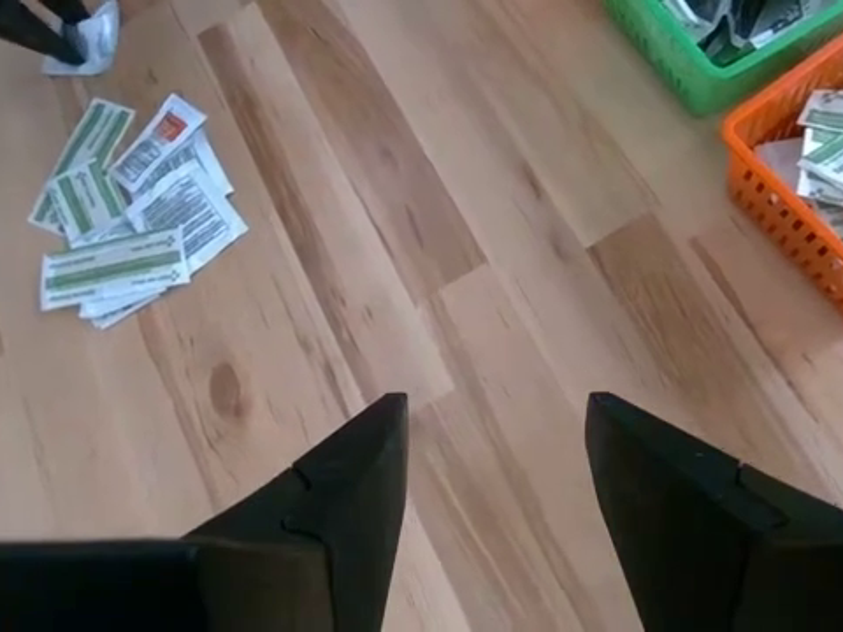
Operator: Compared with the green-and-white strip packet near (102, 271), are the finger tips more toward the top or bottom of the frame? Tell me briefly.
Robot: The finger tips are closer to the bottom edge than the green-and-white strip packet near (102, 271).
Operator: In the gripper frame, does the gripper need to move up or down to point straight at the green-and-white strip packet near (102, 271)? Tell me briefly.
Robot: Shift down.
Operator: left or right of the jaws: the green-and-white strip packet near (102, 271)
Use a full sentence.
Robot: The lateral correction needed for the green-and-white strip packet near (102, 271) is to the left.
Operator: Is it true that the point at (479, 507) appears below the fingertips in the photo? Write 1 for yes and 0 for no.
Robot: 1.
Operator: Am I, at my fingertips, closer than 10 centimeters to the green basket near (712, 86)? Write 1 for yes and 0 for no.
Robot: 0
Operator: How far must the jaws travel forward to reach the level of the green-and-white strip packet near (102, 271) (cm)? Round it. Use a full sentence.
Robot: For the fingertips to be even with the green-and-white strip packet near (102, 271), the arm must advance 21 centimeters.
